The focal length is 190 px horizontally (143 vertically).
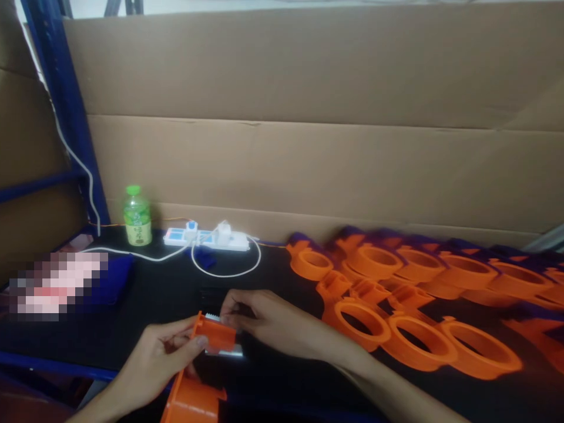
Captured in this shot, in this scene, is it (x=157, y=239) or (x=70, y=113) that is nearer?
(x=70, y=113)

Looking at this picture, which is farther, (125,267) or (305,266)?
(305,266)

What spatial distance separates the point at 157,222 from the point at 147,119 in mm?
345

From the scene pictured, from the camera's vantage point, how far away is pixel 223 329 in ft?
0.817

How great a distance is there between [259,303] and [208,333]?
0.091 meters

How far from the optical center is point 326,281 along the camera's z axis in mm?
493

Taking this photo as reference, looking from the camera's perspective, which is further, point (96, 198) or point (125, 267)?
point (96, 198)

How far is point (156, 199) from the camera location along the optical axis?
420 mm

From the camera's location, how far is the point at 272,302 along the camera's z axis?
24.1 centimetres

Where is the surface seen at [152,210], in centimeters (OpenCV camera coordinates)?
(-33.8, -0.2, 43.4)

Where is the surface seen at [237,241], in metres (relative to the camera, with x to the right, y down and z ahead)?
(-0.115, 0.109, 0.513)

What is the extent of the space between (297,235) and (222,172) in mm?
307

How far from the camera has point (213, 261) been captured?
1.430 ft

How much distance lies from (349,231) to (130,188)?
551mm

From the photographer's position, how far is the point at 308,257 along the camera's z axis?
50.5cm

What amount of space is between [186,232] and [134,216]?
0.160 m

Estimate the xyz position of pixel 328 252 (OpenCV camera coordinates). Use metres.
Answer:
(0.113, 0.148, 0.627)

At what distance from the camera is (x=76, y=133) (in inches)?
10.23

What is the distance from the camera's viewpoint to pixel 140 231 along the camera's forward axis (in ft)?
1.208

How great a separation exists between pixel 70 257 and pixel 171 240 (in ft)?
1.065

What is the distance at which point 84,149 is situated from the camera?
28.3 cm
